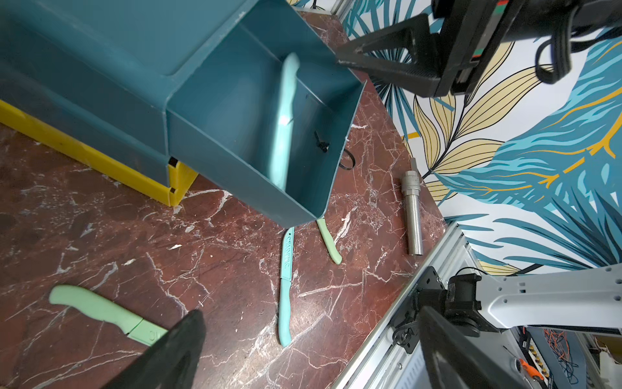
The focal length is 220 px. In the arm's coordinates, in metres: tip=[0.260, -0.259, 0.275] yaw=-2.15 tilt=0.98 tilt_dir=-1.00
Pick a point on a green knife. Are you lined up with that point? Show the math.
Green knife: at (78, 297)
Going straight down, the gripper lands at: (211, 298)
Offset right in the image ≈ -0.133 m
Offset up in the image ≈ 0.003 m
Image right, in the arm's axes = (cos(yaw), sin(yaw)) = (cos(-2.15), sin(-2.15)) = (-0.547, -0.837)
Image up, in the arm's axes = (-sin(yaw), cos(yaw)) = (0.837, -0.547)
Move = offset right × image right + offset up × image up = -0.133 × (-0.547, -0.837) + 0.003 × (0.837, -0.547) = (0.075, 0.110) m
New position = tip + move = (0.260, -0.259) + (0.075, 0.110) = (0.335, -0.149) m
Distance to move = √(0.075² + 0.110²) = 0.133 m
Lined up (within 0.02 m)? 0.133 ≥ 0.02, so no
